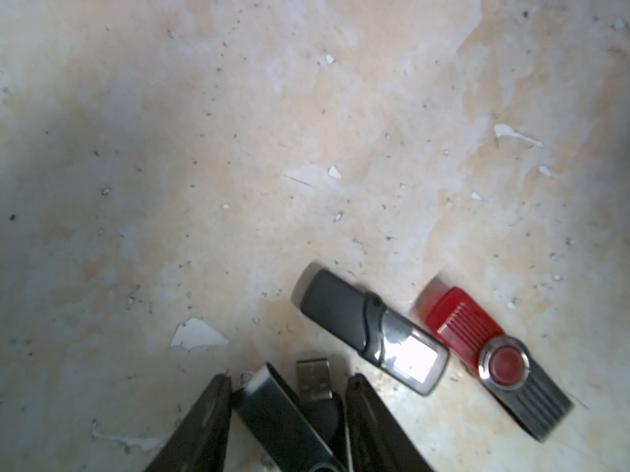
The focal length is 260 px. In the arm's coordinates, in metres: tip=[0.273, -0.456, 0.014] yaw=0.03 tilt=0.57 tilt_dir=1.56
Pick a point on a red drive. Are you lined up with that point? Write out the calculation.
Red drive: at (495, 356)
Spot straight below the gripper: (295, 385)
Offset right in the picture ~ 0.064 m
Offset up in the picture ~ 0.013 m
Picture right, in the arm's axes = (cos(yaw), sin(yaw)) = (cos(0.03), sin(0.03)) = (1.000, 0.030)
Picture up, in the arm's axes = (-sin(yaw), cos(yaw)) = (-0.030, 1.000)
Move = offset right * picture right + offset up * picture up = 0.064 * (1.000, 0.030) + 0.013 * (-0.030, 1.000) = (0.064, 0.015) m
Goal = tip + move = (0.273, -0.456) + (0.064, 0.015) = (0.337, -0.441) m
Distance to move = sqrt(0.064**2 + 0.015**2) = 0.066 m
Lined up (within 0.02 m)? 0.066 >= 0.02, so no
